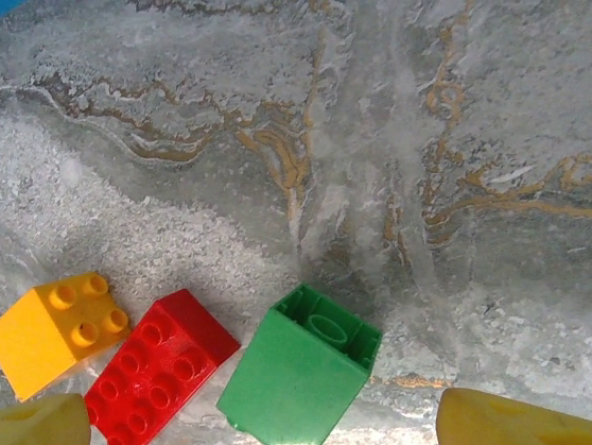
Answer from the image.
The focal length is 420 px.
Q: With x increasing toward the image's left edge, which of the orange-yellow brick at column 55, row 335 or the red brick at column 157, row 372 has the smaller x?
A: the red brick
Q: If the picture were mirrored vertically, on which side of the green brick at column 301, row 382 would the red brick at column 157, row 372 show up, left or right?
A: left
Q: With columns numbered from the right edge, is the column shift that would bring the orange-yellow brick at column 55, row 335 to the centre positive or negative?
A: negative
